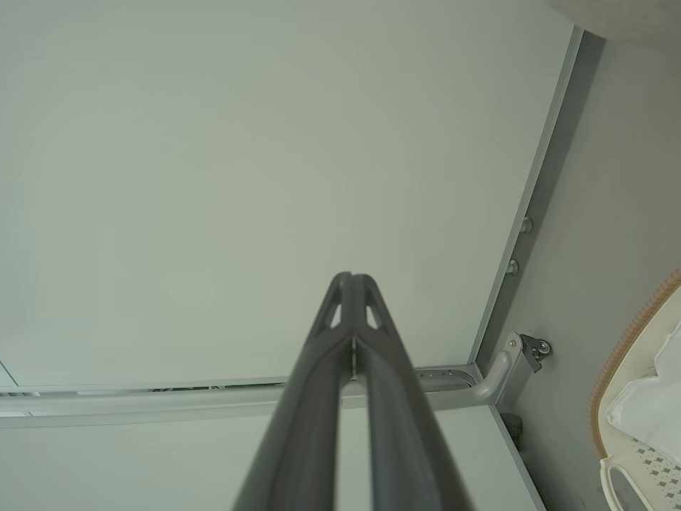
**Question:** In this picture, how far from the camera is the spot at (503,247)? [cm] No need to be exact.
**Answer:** I'd estimate 76cm.

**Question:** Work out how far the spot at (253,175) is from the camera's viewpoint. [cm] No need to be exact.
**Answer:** Somewhere near 63cm.

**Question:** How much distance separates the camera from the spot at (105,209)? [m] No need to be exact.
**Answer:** Somewhere near 0.63m.

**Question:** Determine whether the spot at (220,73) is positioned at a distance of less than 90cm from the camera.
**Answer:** Yep

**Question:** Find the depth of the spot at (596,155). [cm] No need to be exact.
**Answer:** Approximately 60cm.

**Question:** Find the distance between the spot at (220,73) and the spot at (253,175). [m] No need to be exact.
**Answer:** 0.17m or so.

